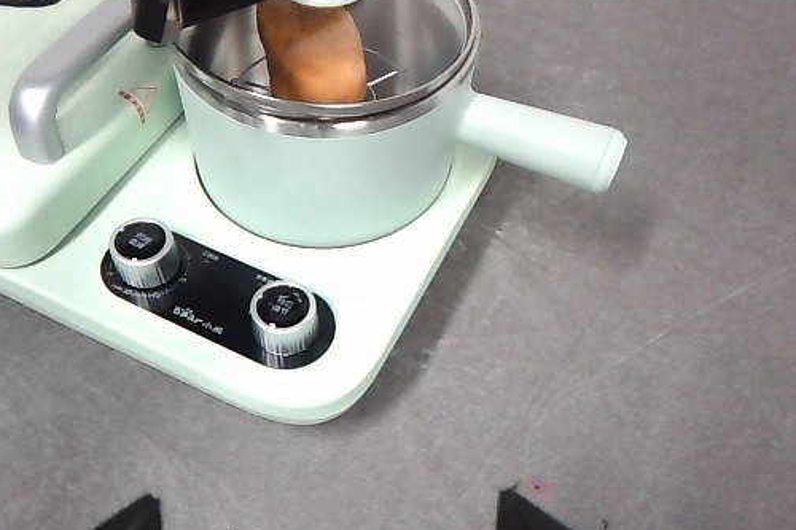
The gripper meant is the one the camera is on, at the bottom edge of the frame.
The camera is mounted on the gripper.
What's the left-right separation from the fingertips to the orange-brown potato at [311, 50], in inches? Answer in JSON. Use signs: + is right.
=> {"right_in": -0.3}
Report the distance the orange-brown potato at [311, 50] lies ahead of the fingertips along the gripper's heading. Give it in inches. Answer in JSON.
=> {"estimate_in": 10.8}
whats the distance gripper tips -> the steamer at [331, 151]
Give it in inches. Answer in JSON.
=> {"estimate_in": 9.6}
